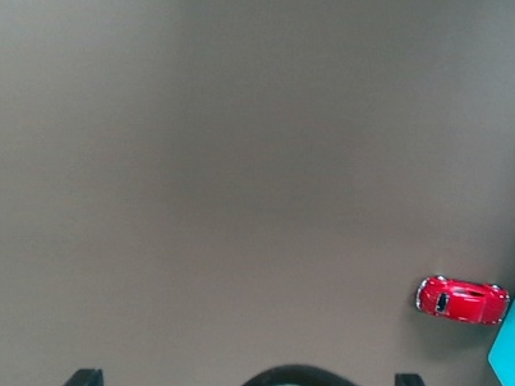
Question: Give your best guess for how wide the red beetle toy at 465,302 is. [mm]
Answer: roughly 42 millimetres

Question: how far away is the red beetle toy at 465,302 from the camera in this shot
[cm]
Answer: roughly 53.6 centimetres

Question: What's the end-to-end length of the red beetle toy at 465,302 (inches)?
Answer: roughly 3.9 inches

